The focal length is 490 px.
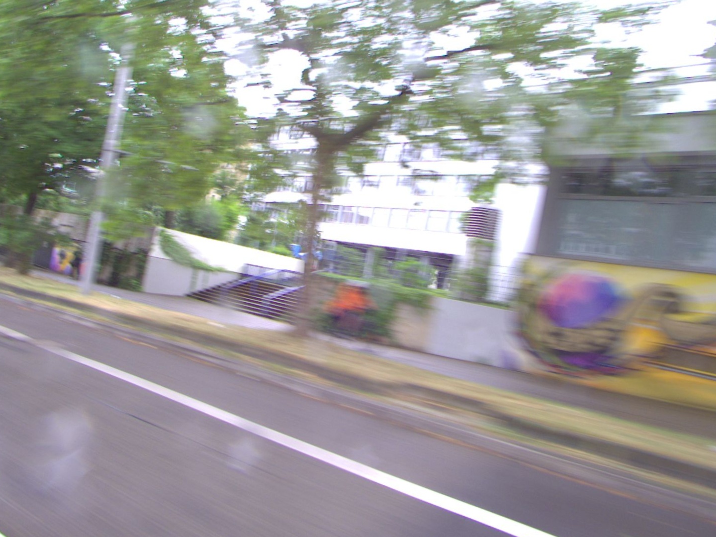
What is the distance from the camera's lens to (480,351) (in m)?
14.3

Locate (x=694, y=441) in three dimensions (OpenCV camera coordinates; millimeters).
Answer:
(4379, 2169, 6412)

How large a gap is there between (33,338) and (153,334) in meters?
1.95

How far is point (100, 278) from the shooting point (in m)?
27.9

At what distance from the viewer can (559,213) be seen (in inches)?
529

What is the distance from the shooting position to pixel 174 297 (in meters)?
24.2

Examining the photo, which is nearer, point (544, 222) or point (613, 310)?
point (613, 310)

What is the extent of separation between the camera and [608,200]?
41.8 ft

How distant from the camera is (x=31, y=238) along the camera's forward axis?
54.3 ft

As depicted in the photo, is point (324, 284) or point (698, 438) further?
point (324, 284)

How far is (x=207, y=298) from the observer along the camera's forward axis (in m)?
25.4

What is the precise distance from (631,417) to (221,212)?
78.9 feet

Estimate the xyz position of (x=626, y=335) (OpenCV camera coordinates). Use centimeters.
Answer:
(637, 155, 1174)

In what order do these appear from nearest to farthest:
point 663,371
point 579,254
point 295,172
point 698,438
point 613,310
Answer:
1. point 698,438
2. point 663,371
3. point 613,310
4. point 579,254
5. point 295,172

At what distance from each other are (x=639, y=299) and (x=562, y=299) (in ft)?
5.71

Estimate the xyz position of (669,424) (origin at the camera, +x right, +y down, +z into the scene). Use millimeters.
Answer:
(5105, 2475, 8085)

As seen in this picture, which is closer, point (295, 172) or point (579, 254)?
point (579, 254)

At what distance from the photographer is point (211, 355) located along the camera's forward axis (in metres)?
8.19

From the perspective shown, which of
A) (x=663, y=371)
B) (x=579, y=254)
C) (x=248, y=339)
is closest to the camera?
(x=248, y=339)

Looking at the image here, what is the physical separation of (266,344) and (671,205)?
393 inches

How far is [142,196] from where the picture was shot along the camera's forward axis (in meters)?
11.2

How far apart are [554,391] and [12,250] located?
17536 millimetres

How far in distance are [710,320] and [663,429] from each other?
4.64 m
